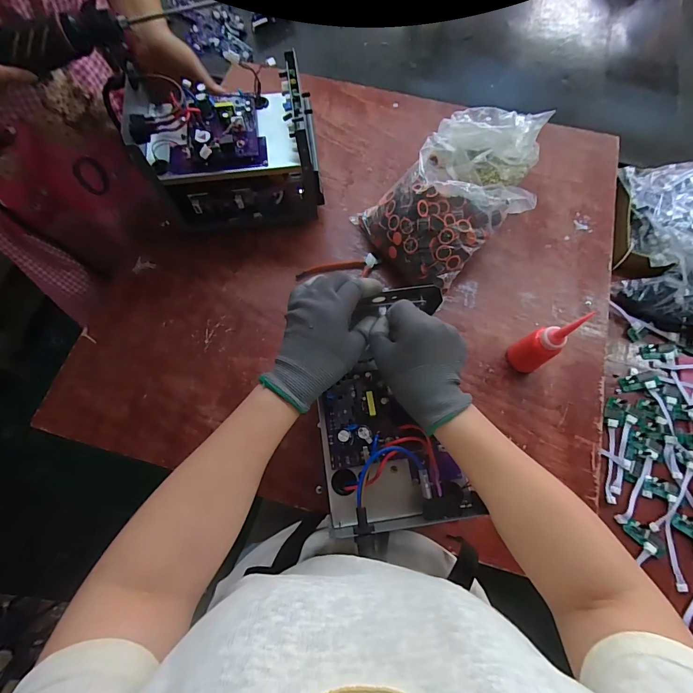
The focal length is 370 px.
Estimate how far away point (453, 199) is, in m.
0.517
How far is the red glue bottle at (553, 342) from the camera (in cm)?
50.8
